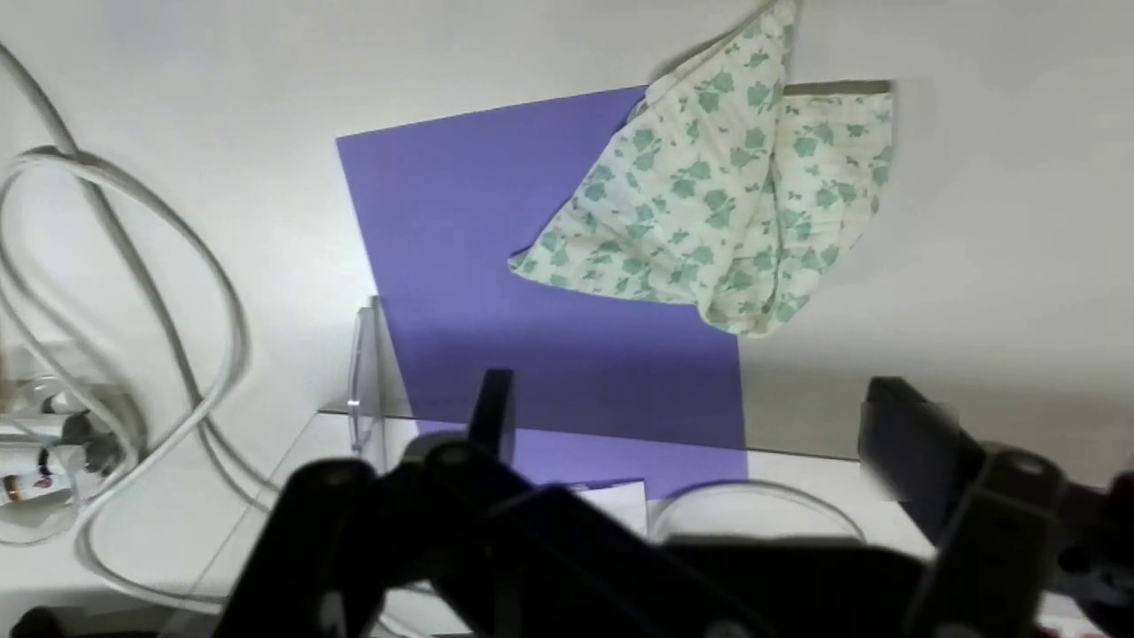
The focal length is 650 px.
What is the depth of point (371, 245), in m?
0.469
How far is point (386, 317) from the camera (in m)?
0.490
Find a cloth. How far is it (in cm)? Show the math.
Position in the image: (722, 205)
Endpoints: (630, 116), (824, 272)
Span in pixels = √((824 − 630)² + (272 − 116)²) = 249 px
Actual span ≈ 15.6 cm
Depth = focal length × actual span / span in pixels = 650 × 15.6 / 249 = 40.7 cm
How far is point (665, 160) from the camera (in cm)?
40.6
